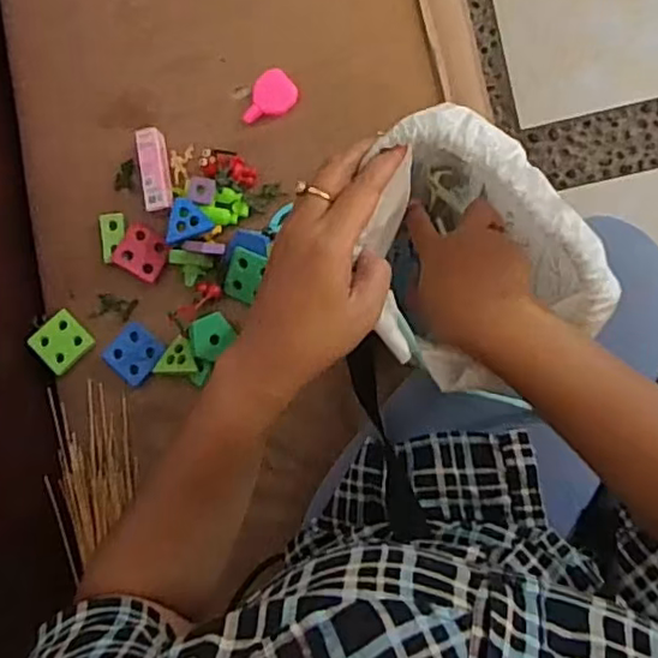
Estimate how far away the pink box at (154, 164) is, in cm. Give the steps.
Edges: (148, 127), (160, 210)
Physical span ≈ 8.8 cm
Apparent span = √((160 - 148)² + (210 - 127)²) = 84 px
Focal length ≈ 700 px
Depth = focal length × physical span / apparent span = 700 × 8.8 / 84 = 73.3 cm
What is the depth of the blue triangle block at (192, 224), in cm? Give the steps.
Edges: (166, 225), (214, 225)
Physical span ≈ 4.8 cm
Apparent span = 214 - 166 = 48 px
Depth = focal length × physical span / apparent span = 700 × 4.8 / 48 = 70.0 cm
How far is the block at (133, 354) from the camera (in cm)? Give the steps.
Edges: (153, 334), (116, 374)
Physical span ≈ 5.7 cm
Apparent span = √((153 - 116)² + (374 - 334)²) = 54 px
Depth = focal length × physical span / apparent span = 700 × 5.7 / 54 = 73.9 cm
